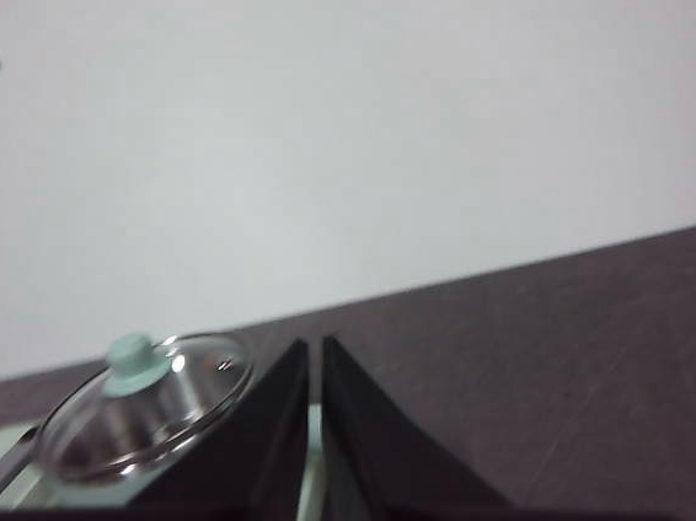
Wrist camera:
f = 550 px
Please report the up or down distance, in the wrist camera image, between the gripper's pointing line and the lid at (144, 406). Report lengths in mm. Leave out the unit. Use signs: + is up.
-166
How far must the arm move sideways so the gripper is aligned with the lid at (144, 406) in mm? Leave out the unit. Count left as positive.
+108
How far forward along the approach axis does the lid at (144, 406) sit relative to the gripper's fingertips in mm? Leave out the unit.
186
